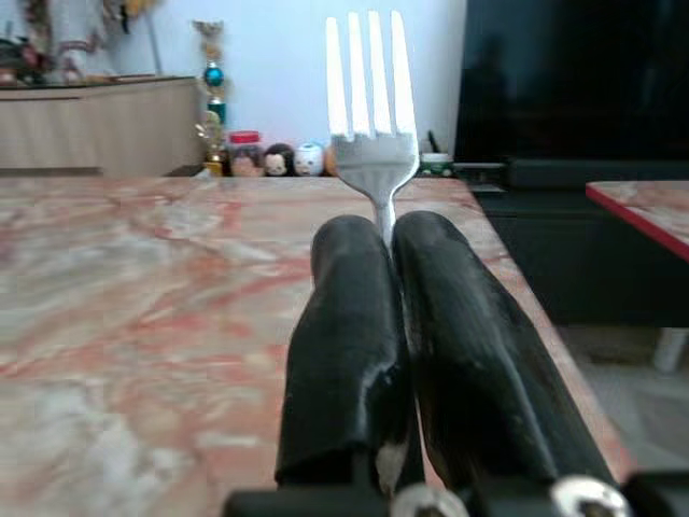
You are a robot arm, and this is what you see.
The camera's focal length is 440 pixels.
In camera coordinates, the spot at pixel [292, 357] has a depth of 0.07 meters.
Between the spot at pixel [104, 477] and the spot at pixel [225, 43], the object deeper in the scene is the spot at pixel [225, 43].
As the crow flies, the spot at pixel [84, 82] to the spot at pixel [182, 472] is 1.23 meters.
The spot at pixel [39, 293] is farther from the camera than the spot at pixel [182, 472] by 0.19 meters.
